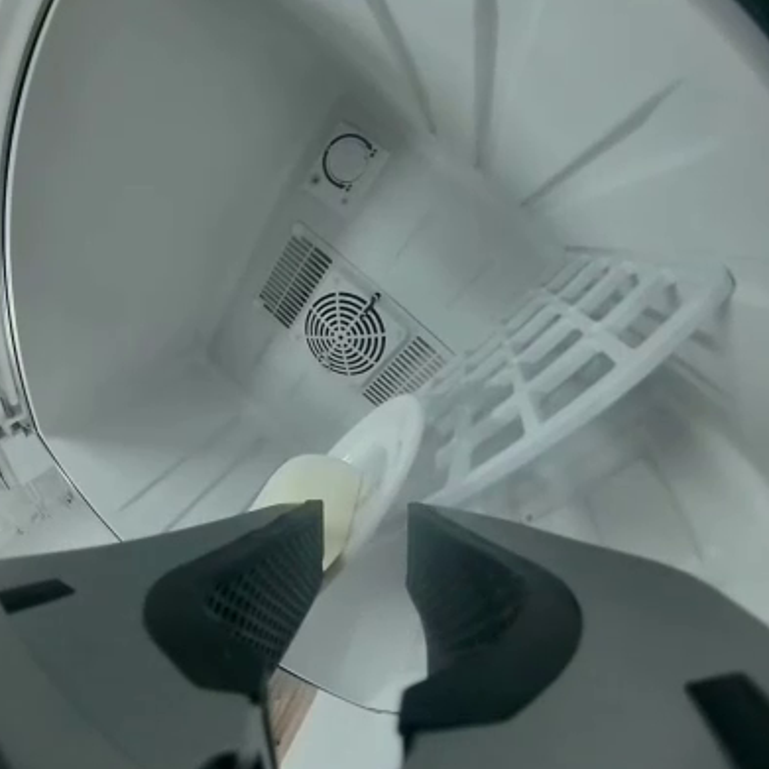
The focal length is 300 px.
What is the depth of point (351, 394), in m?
0.30
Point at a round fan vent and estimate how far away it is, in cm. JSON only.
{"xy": [337, 329], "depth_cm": 26.8}
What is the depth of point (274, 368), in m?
0.32
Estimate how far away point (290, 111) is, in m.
0.18
